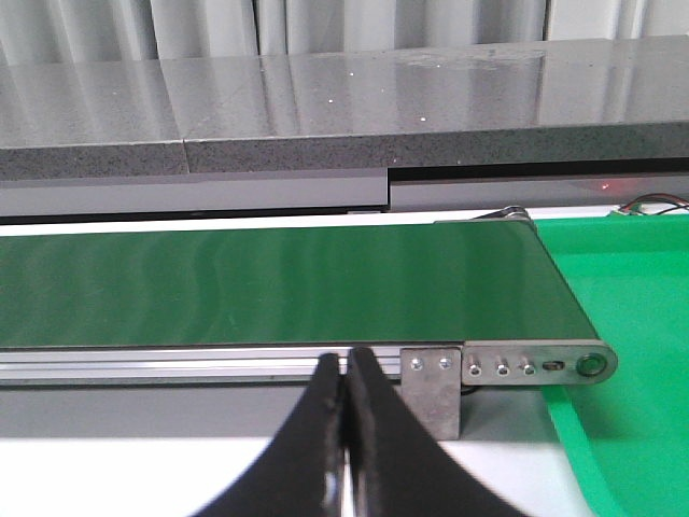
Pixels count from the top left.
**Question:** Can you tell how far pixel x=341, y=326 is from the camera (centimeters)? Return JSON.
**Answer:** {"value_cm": 31}

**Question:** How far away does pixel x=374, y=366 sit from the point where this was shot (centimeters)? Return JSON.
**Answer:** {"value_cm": 10}

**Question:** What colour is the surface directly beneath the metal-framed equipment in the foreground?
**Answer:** White or pale grey

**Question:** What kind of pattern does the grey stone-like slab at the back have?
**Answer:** It has a fine speckled pattern, like granite.

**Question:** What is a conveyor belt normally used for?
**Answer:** It is used to carry items along from one place to another.

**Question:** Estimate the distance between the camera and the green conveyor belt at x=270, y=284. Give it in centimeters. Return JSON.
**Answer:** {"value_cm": 36}

